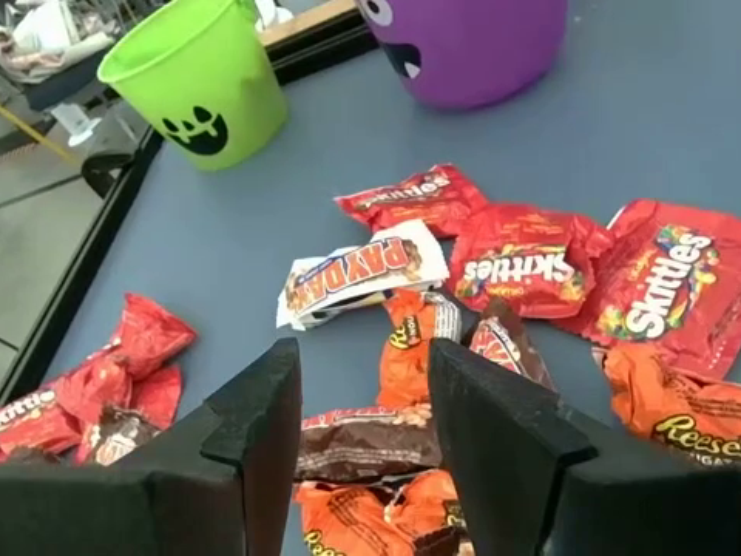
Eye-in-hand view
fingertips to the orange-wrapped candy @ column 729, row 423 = right: 13 centimeters; down: 5 centimeters; forward: 4 centimeters
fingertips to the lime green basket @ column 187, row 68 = left: 11 centimeters; up: 8 centimeters; forward: 32 centimeters
